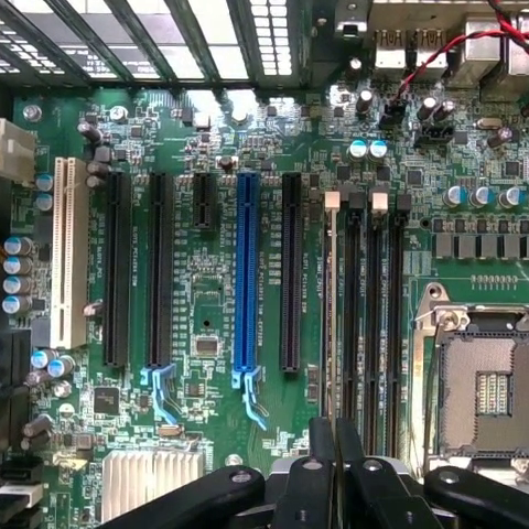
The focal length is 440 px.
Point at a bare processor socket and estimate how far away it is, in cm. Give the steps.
Position in the image: (493, 391)
Endpoints: (491, 455), (494, 333)
Apparent size = sqrt((494 - 491)^2 + (455 - 333)^2) = 122 px
Real size ≈ 5.7 cm
Depth = focal length * real size / apparent size = 440 * 5.7 / 122 = 20.6 cm
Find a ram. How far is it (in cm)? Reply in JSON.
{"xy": [333, 308], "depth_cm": 19.8}
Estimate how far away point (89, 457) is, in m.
0.20
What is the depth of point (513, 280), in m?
0.20
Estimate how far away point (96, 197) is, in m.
0.21
